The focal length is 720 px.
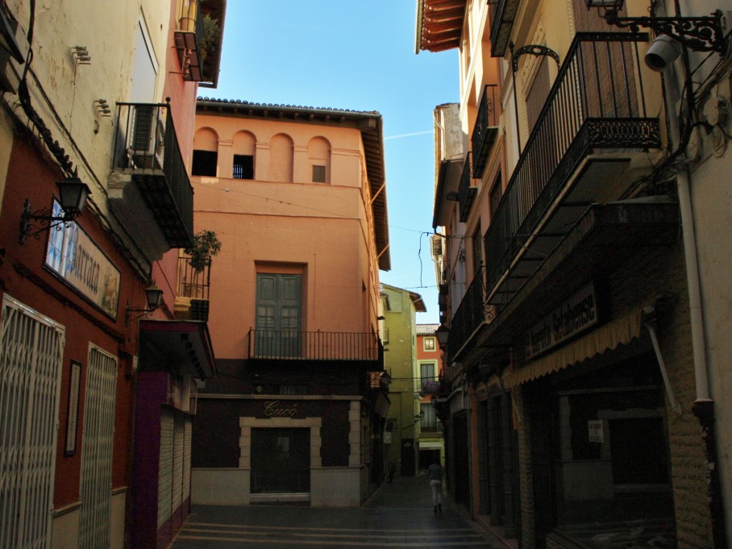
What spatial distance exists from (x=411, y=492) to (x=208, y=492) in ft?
38.0

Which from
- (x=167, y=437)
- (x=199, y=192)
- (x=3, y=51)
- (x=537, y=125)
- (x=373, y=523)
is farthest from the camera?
(x=199, y=192)

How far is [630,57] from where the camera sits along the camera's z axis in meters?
6.33

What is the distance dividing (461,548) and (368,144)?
54.1ft

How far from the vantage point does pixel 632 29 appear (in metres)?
5.32

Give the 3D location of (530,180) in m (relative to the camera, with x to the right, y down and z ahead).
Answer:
(1.92, -1.10, 8.34)

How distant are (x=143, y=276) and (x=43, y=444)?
14.2ft

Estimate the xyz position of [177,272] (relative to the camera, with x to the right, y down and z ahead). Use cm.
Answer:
(-402, -3, 1537)

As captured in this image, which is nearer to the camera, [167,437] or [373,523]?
[167,437]

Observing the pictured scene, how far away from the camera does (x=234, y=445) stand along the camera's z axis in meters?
21.2

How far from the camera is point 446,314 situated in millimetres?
25563

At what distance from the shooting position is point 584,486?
9.48 m

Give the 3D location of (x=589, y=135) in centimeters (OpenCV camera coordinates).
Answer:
(185, -115, 591)

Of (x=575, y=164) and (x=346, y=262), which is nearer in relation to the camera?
(x=575, y=164)

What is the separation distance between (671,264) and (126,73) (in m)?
6.83

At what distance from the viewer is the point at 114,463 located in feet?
30.2

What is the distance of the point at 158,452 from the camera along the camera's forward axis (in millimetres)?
10010

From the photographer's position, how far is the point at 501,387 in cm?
1317

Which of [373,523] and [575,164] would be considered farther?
[373,523]

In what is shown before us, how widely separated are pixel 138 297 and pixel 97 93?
3.51 metres

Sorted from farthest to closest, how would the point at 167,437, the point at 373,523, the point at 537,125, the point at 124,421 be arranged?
the point at 373,523, the point at 167,437, the point at 124,421, the point at 537,125

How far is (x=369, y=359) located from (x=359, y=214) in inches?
198

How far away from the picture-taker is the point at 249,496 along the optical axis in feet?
68.4
